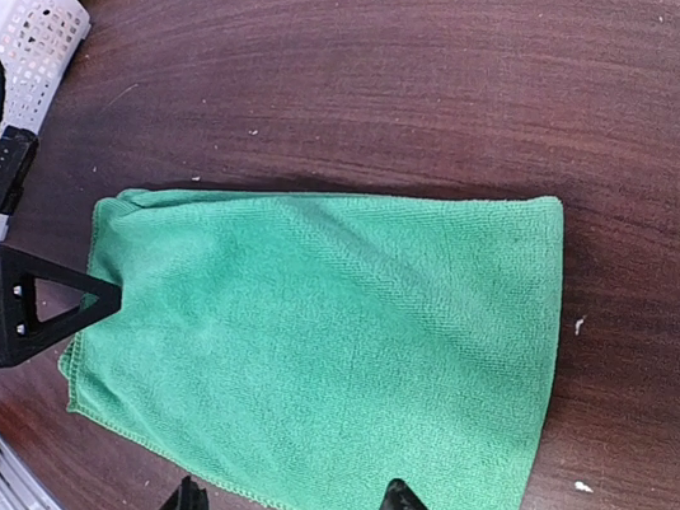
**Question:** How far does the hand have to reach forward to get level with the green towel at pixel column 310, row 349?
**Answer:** 0.098 m.

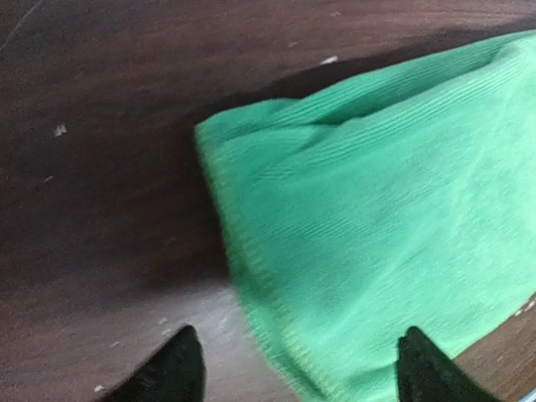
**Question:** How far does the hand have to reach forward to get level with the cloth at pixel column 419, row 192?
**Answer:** 0.062 m.

